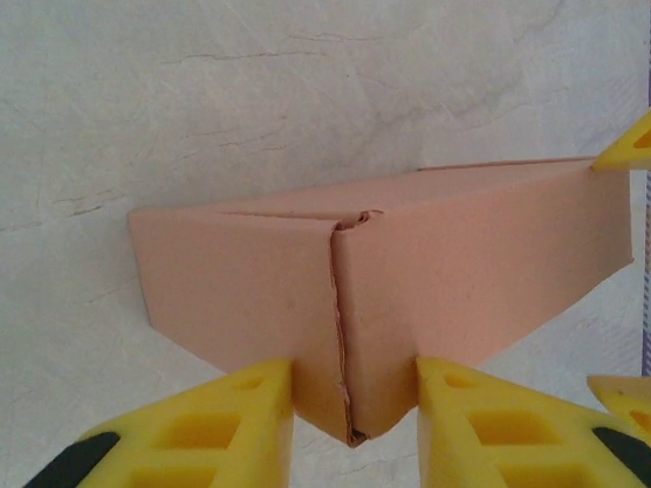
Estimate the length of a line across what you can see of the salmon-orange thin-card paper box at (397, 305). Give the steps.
Real size ≈ 14.5 cm
Opposite edges: (172, 338), (608, 276)
Size in the image = sqrt((608 - 172)^2 + (338 - 276)^2) = 440 px
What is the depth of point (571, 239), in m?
0.137
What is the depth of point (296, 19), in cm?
18.9
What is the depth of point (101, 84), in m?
0.141
